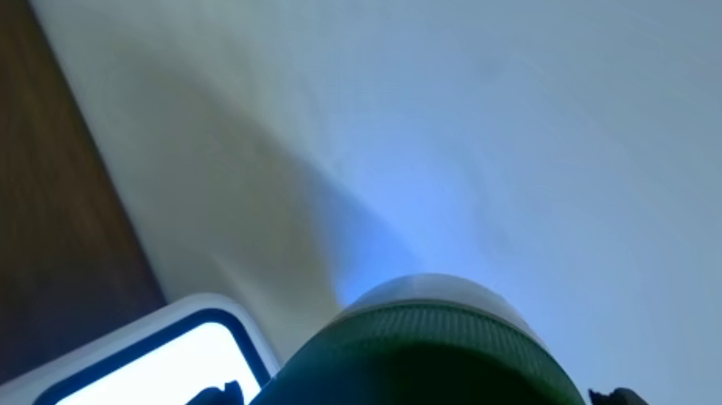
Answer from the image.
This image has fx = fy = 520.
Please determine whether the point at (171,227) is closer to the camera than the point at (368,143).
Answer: No
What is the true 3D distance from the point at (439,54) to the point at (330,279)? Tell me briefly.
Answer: Close to 12.1 centimeters.
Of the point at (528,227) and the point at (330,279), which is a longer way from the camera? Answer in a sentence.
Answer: The point at (330,279) is deeper.
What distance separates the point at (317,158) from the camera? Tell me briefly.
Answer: 25.7 centimeters, roughly.
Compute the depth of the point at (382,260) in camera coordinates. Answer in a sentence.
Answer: That's 24.5 centimeters.
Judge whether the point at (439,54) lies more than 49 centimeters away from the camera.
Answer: No
